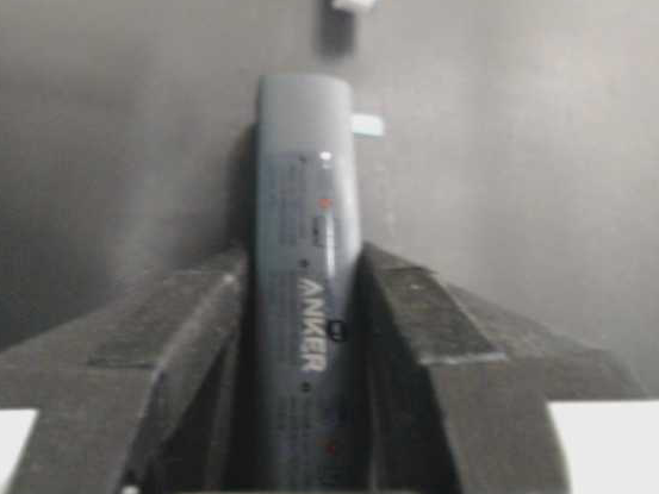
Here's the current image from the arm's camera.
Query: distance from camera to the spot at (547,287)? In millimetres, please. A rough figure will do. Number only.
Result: 157
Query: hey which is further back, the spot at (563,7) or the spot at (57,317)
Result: spot at (563,7)
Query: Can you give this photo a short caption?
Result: Anker item between gripper fingers
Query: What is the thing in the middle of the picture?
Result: It's a long, bluish-grey, box-like item with ANKER printed on it.
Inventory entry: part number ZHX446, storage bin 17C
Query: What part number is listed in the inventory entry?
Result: The part number listed is ZHX446.
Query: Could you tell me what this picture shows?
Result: A long, bluish-grey item printed with the word ANKER sits between two dark gripper fingers, over a plain grey surface.
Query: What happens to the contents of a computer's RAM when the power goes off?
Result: They are normally lost
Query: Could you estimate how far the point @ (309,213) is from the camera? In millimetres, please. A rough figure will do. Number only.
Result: 149
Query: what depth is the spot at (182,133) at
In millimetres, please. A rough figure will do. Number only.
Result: 147
